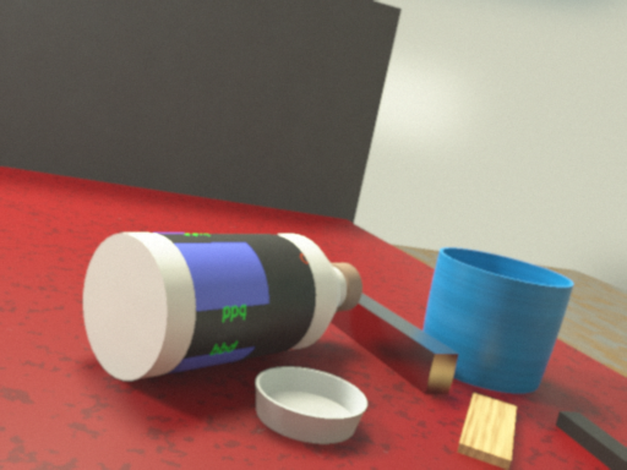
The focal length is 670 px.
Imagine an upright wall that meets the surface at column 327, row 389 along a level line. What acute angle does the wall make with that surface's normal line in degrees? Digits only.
77
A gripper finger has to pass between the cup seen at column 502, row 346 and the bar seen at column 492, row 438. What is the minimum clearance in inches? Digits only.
1.0
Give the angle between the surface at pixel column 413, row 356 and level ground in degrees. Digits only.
90
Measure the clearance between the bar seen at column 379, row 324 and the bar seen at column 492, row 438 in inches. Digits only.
0.5
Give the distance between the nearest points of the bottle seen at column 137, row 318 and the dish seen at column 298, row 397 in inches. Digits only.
0.7
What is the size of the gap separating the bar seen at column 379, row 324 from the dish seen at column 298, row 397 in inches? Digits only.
2.4
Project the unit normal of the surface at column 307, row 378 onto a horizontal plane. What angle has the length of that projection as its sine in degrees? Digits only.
78
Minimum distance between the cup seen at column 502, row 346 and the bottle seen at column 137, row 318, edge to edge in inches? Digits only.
1.7
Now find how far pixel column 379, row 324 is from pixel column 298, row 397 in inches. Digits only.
4.0
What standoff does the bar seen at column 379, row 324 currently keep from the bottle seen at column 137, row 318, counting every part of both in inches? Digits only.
0.3
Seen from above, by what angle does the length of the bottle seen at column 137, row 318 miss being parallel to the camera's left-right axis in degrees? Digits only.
48
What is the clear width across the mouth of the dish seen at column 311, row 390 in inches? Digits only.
1.9
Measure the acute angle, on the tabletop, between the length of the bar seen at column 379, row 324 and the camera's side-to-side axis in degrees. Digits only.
63
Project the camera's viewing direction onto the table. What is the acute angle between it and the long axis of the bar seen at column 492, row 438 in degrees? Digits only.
17
